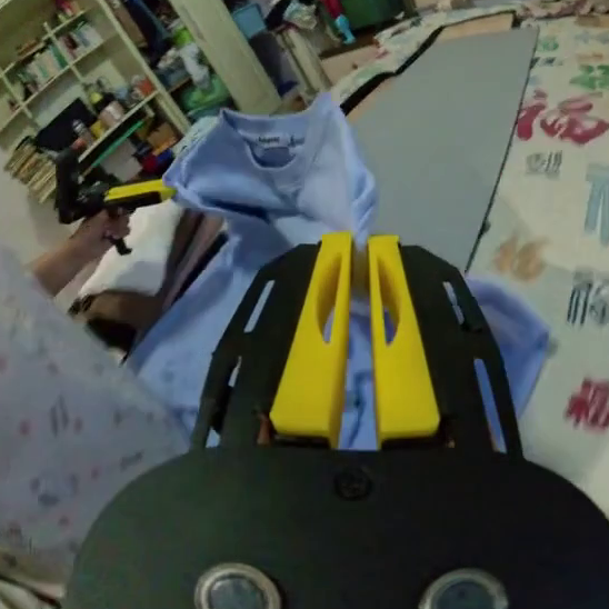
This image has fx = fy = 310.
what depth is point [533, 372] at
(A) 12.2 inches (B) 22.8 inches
A
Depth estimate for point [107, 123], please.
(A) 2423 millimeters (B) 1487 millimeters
A
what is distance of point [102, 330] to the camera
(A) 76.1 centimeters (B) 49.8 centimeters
A
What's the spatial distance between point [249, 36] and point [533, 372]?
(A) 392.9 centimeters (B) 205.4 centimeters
A
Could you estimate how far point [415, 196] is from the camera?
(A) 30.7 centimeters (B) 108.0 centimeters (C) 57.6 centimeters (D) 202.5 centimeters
C
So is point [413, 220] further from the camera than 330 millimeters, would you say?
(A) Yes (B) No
A
